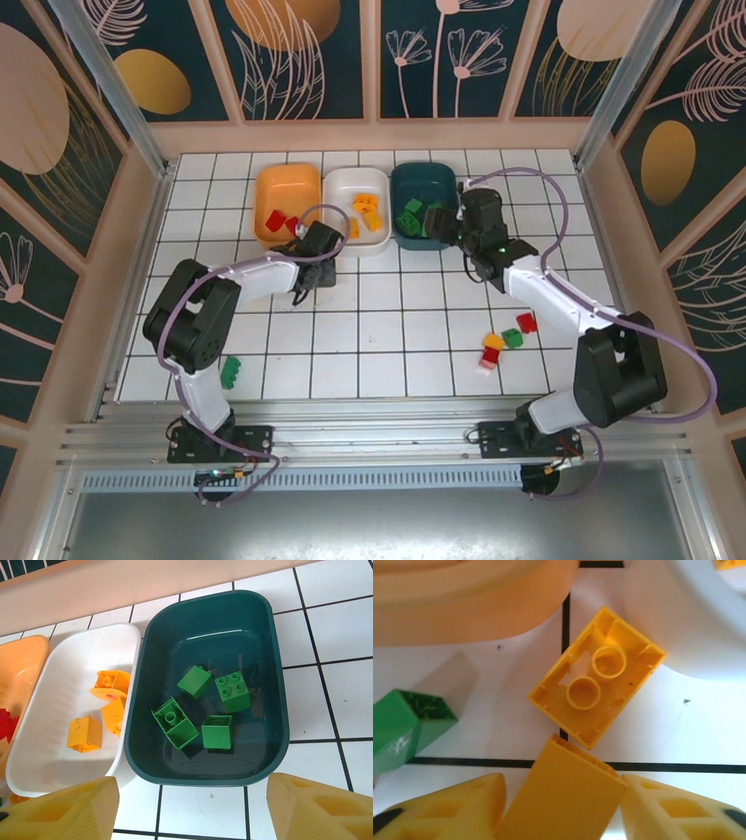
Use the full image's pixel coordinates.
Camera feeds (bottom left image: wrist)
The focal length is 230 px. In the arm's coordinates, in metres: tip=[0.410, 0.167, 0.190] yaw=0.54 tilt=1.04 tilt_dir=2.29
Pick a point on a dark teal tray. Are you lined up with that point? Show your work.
Dark teal tray: at (277, 729)
Going straight down, the gripper lands at: (241, 821)
Gap right in the picture ≈ 0.050 m
Gap up in the picture ≈ 0.077 m
Picture right, in the arm's axes = (cos(yaw), sin(yaw)) = (cos(0.54), sin(0.54)) = (0.858, 0.514)
Picture up, in the arm's axes = (-sin(yaw), cos(yaw)) = (-0.514, 0.858)
Move = gap right × picture right + gap up × picture up = 0.050 × (0.858, 0.514) + 0.077 × (-0.514, 0.858) = (0.003, 0.092) m
Goal = tip + move = (0.410, 0.167) + (0.003, 0.092) = (0.413, 0.259) m
Distance to move = √(0.003² + 0.092²) = 0.092 m
Lined up (within 0.02 m)? 0.092 ≥ 0.02, so no
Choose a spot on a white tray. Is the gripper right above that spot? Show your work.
White tray: at (53, 753)
Going straight down, the gripper lands at: (241, 821)
Gap right in the picture ≈ -0.257 m
Gap up in the picture ≈ 0.095 m
Picture right, in the arm's axes = (cos(yaw), sin(yaw)) = (cos(0.54), sin(0.54)) = (0.858, 0.514)
Picture up, in the arm's axes = (-sin(yaw), cos(yaw)) = (-0.514, 0.858)
Move = gap right × picture right + gap up × picture up = -0.257 × (0.858, 0.514) + 0.095 × (-0.514, 0.858) = (-0.269, -0.051) m
Goal = tip + move = (0.410, 0.167) + (-0.269, -0.051) = (0.141, 0.116) m
Distance to move = √((-0.269)² + (-0.051)²) = 0.274 m
Lined up (within 0.02 m)? 0.274 ≥ 0.02, so no
